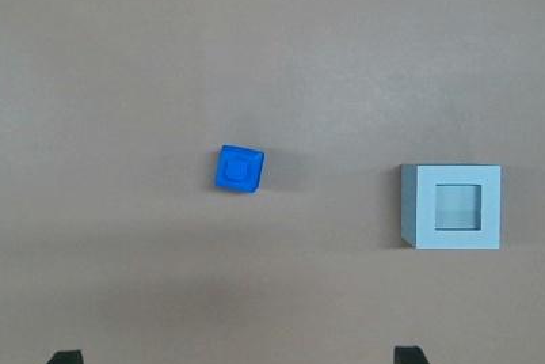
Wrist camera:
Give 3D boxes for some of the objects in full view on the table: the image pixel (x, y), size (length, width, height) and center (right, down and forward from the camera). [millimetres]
light blue square box: [442, 205]; [99, 90, 80]; [199, 24, 604] mm

